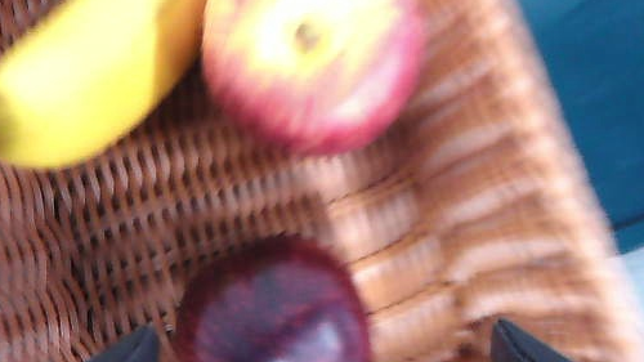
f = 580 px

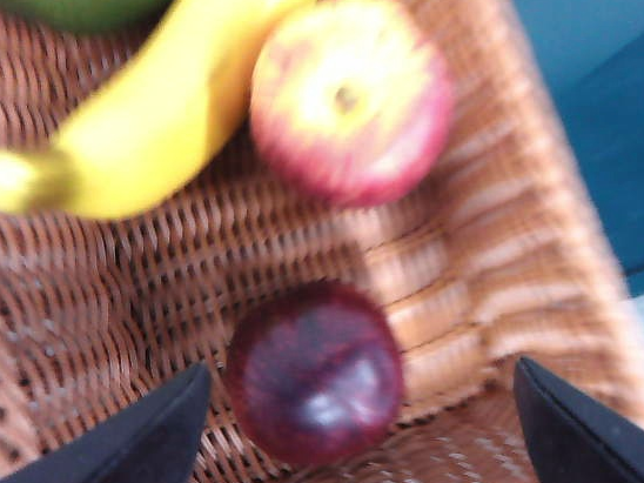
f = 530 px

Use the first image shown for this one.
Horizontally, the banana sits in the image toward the left.
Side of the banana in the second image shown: left.
